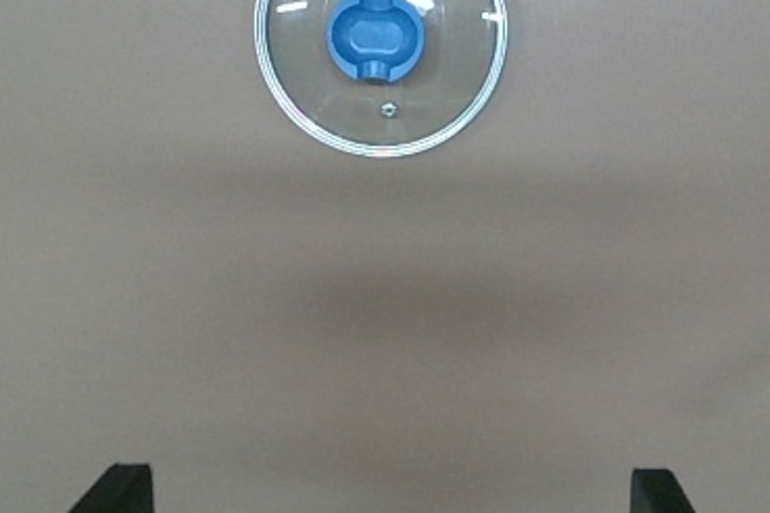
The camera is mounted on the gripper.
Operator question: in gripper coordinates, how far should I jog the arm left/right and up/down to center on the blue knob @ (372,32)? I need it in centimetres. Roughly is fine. In the gripper's frame, pointing the fingers straight at the blue knob @ (372,32) calls for a shift of 4 centimetres to the left and 12 centimetres up.
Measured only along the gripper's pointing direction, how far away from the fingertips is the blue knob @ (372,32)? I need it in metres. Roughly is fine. Counting only the direction the gripper points, the blue knob @ (372,32) is ahead of the jaw tips by 0.35 metres.
